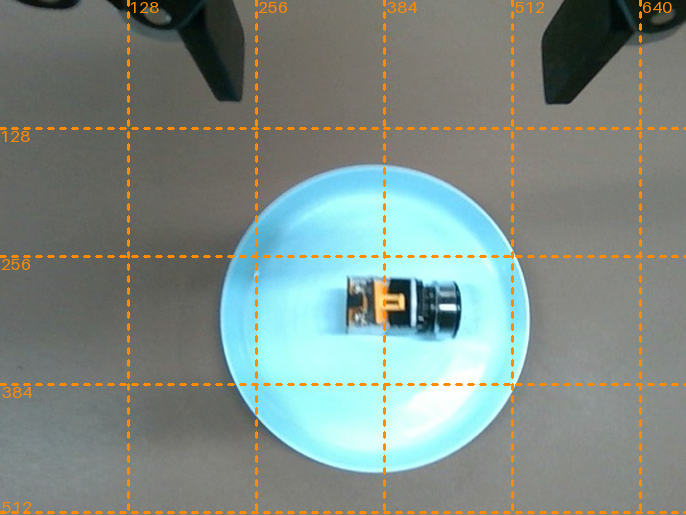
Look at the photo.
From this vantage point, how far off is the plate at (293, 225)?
Approx. 334 millimeters.
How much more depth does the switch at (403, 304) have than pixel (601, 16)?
Approx. 174 millimeters.
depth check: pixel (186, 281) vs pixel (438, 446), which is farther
Pixel (186, 281).
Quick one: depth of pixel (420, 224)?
Approx. 335 millimeters.
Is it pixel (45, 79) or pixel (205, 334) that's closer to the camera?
Pixel (205, 334).
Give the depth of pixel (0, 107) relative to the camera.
Approx. 368 millimeters.
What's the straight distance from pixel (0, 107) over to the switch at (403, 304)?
Approx. 317 millimeters.
